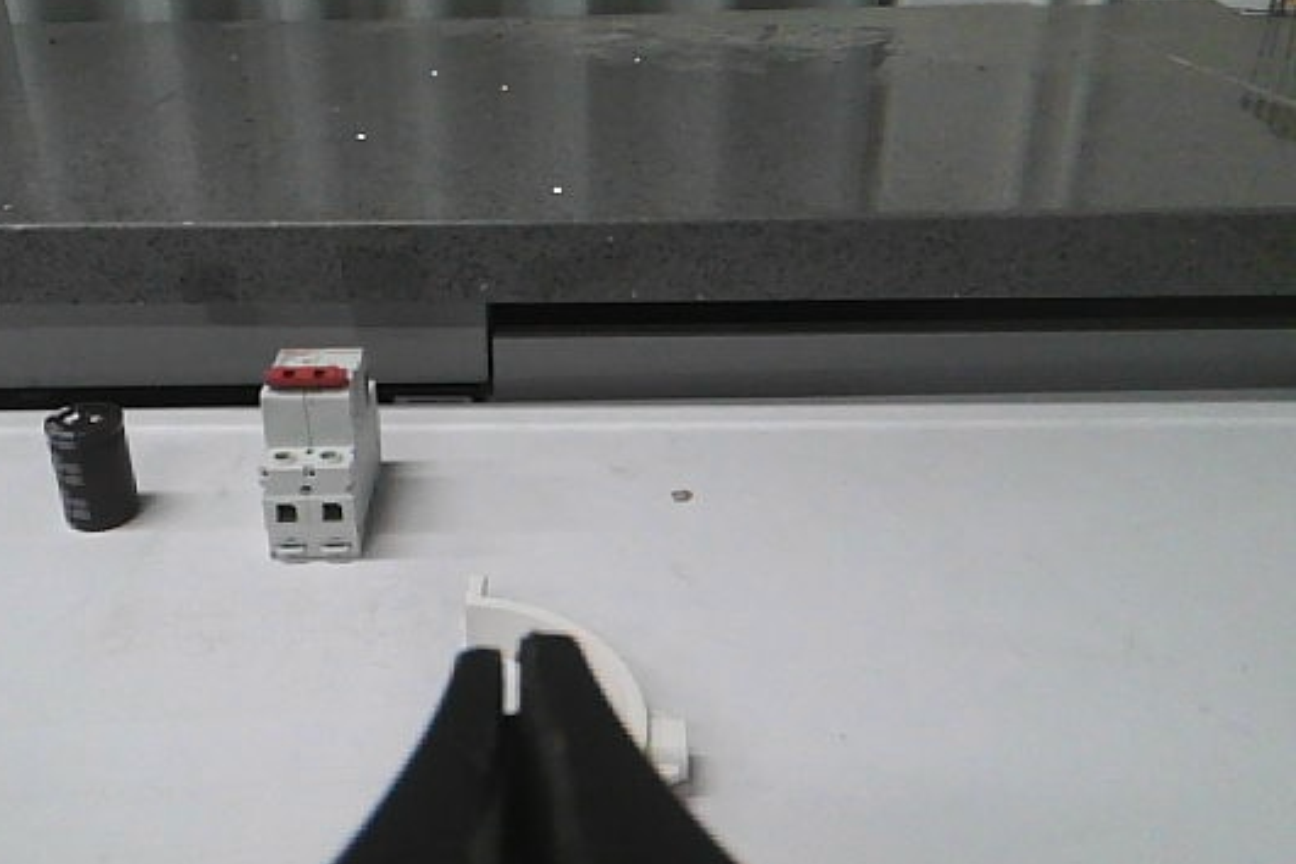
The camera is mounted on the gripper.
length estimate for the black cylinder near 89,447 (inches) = 2.0
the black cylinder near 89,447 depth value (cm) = 48.0
